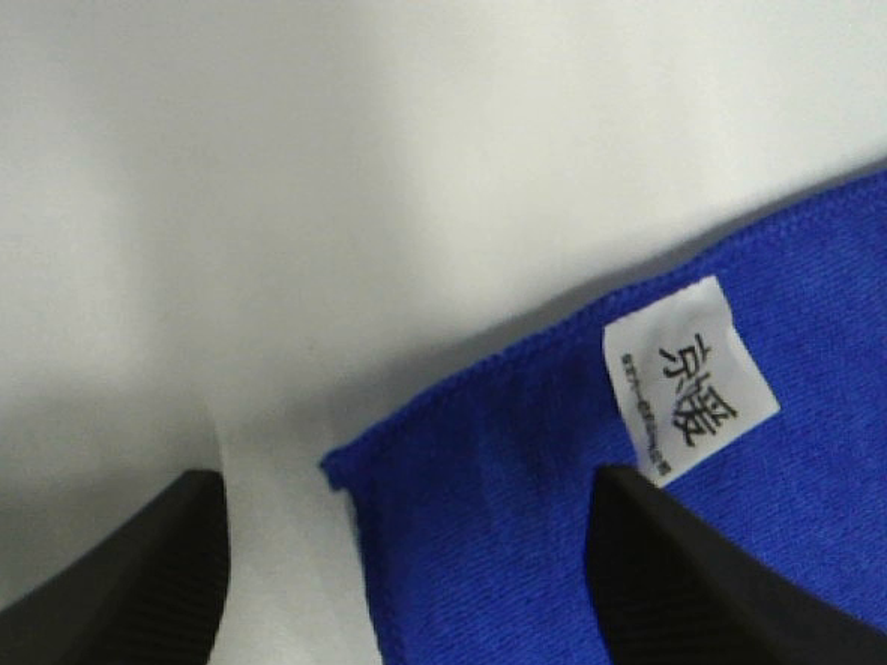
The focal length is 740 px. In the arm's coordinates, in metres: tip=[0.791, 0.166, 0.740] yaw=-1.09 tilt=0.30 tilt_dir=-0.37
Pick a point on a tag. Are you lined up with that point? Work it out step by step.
Tag: at (691, 383)
Spot straight below the gripper: (389, 497)
Offset right in the image: about 0.054 m
Offset up in the image: about 0.020 m
Image right, in the arm's axes = (cos(yaw), sin(yaw)) = (cos(-1.09), sin(-1.09)) = (0.462, -0.887)
Image up, in the arm's axes = (-sin(yaw), cos(yaw)) = (0.887, 0.462)
Move = offset right * image right + offset up * image up = 0.054 * (0.462, -0.887) + 0.020 * (0.887, 0.462) = (0.043, -0.039) m
New position = tip + move = (0.791, 0.166) + (0.043, -0.039) = (0.834, 0.127) m
Distance to move = sqrt(0.043^2 + (-0.039)^2) = 0.058 m
Lined up (within 0.02 m)? 0.058 >= 0.02, so no
